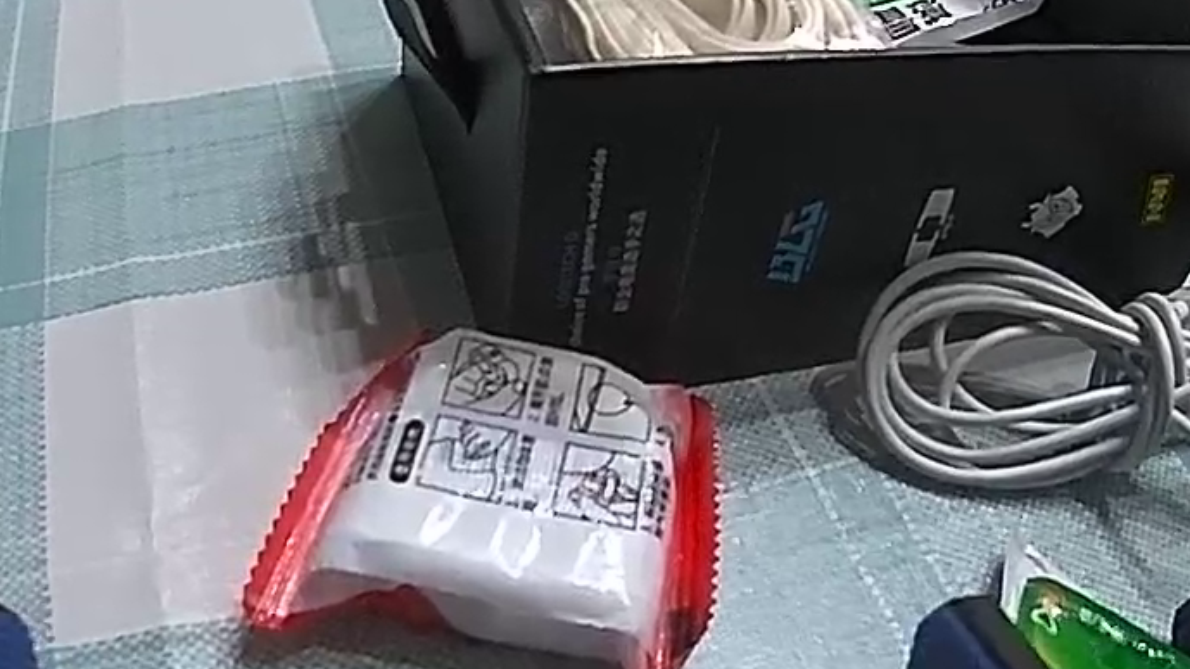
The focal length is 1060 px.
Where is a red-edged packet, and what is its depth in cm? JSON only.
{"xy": [494, 514], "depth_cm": 15.2}
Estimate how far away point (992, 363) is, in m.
0.207
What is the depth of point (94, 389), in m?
0.197
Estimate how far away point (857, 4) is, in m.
0.206
